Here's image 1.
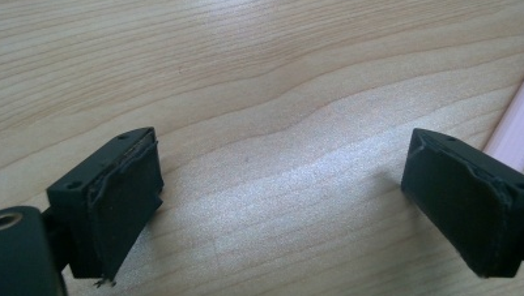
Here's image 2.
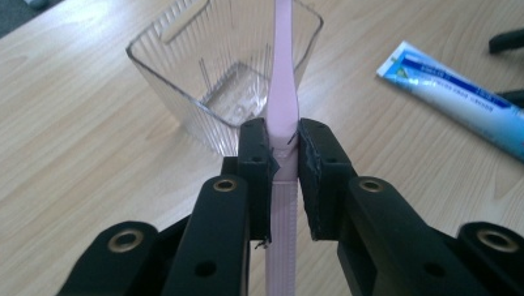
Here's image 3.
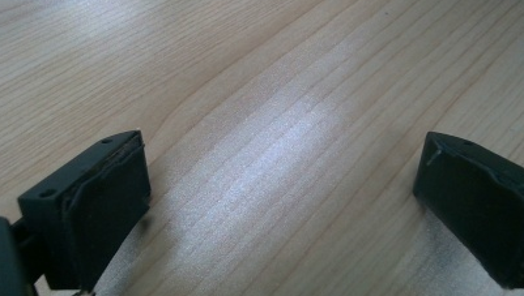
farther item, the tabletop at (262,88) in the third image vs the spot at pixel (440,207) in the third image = the tabletop at (262,88) in the third image
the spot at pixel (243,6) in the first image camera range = 138 mm
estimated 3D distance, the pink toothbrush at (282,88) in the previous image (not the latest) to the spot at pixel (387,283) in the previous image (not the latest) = 66 mm
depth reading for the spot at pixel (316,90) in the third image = 117 mm
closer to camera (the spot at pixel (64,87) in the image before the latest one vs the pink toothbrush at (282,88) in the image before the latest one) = the pink toothbrush at (282,88) in the image before the latest one
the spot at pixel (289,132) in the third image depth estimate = 110 mm
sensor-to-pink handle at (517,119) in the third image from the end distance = 113 mm
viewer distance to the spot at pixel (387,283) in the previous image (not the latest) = 56 mm
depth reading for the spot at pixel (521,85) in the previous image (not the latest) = 317 mm
